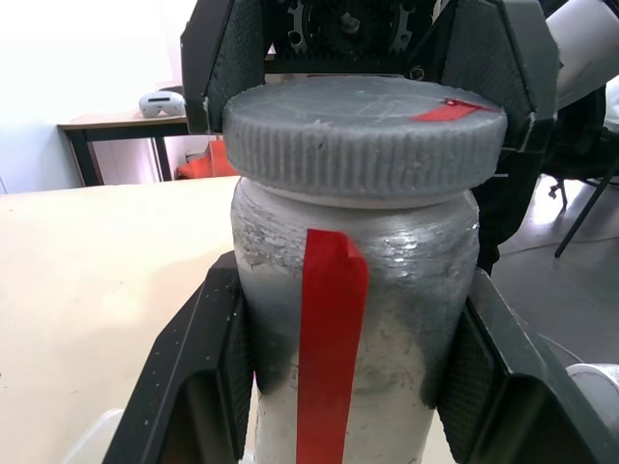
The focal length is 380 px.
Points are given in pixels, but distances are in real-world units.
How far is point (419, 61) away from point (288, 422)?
11.1cm

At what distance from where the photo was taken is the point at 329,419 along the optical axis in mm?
73

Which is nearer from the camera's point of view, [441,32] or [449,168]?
[449,168]

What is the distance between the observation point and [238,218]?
6.7 centimetres

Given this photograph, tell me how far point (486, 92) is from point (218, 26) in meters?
0.052

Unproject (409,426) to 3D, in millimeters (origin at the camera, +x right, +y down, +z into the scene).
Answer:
(21, 40, 78)

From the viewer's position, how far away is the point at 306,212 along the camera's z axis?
0.193ft

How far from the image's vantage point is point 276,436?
0.267 ft

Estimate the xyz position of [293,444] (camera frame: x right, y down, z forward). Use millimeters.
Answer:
(-3, 44, 78)

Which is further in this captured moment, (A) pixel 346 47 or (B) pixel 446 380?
(A) pixel 346 47

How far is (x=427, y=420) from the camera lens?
3.24 inches

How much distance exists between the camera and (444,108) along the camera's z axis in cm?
6.3

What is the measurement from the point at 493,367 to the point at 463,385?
1.2 centimetres

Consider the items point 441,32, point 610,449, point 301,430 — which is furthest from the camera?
point 441,32

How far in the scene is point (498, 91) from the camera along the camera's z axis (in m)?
0.070

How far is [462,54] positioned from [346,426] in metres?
0.083

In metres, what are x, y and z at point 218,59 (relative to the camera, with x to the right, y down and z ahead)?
(-0.016, -0.031, 0.067)

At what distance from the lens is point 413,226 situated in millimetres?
59

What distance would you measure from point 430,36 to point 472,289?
83 mm

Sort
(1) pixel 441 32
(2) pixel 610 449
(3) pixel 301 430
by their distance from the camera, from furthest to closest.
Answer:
1. (1) pixel 441 32
2. (3) pixel 301 430
3. (2) pixel 610 449

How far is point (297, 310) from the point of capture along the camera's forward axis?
0.208 ft

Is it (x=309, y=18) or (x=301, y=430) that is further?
(x=309, y=18)

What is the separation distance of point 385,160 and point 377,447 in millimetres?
60
